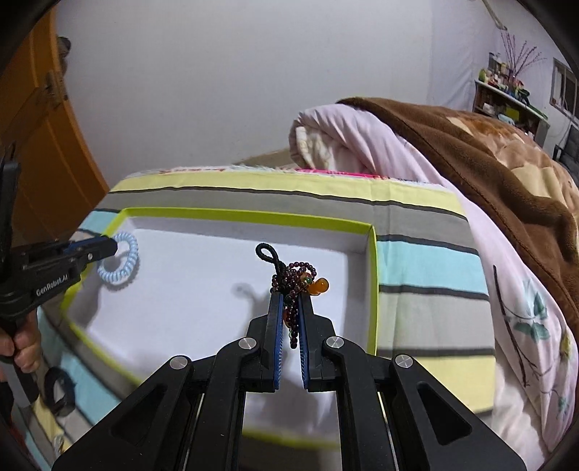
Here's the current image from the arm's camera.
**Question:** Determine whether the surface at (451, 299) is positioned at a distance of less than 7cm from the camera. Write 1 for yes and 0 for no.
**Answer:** 0

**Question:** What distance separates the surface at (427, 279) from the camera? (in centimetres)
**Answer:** I'd estimate 15.6cm.

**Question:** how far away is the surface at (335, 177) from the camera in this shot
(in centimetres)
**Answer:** Looks like 25.8cm.

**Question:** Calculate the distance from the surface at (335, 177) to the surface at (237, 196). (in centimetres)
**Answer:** About 12.0cm.

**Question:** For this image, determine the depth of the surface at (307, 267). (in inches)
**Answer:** About 5.1in.

